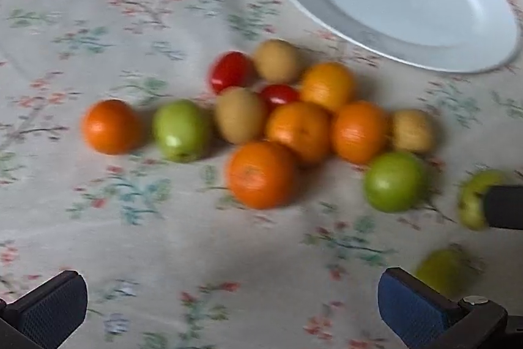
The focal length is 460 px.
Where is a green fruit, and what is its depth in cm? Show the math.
Pixel: (395, 179)
Edges: (395, 152), (395, 211)
Size in the image = 211 - 152 = 59 px
Physical size ≈ 2.8 cm
Distance from the camera = focal length · physical size / size in the image = 460 · 2.8 / 59 = 21.8 cm
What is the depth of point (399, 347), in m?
0.18
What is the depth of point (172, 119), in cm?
22.4
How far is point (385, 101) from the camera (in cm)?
26.4
